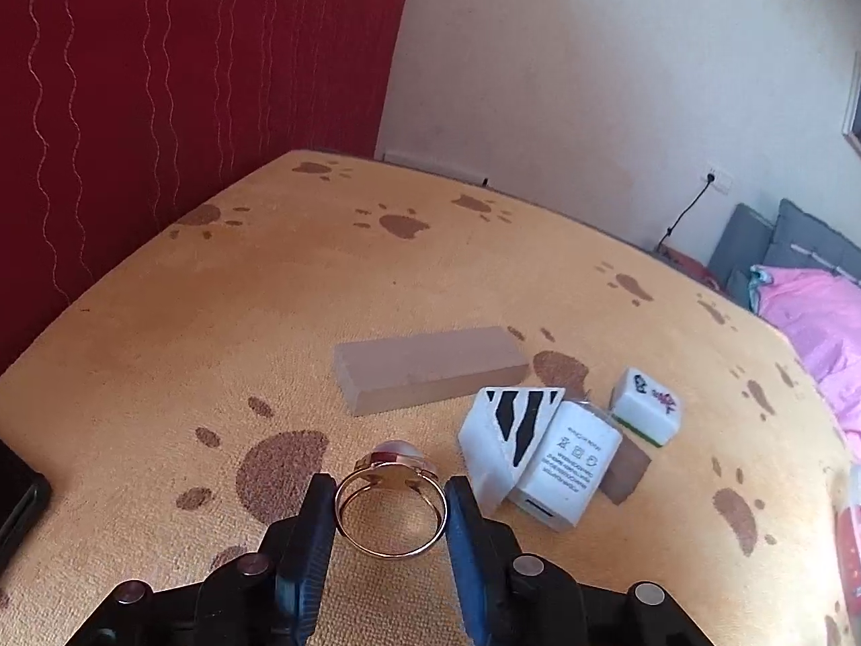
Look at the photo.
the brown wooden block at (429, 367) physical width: 3 cm
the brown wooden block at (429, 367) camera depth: 18 cm
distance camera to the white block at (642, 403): 18 cm
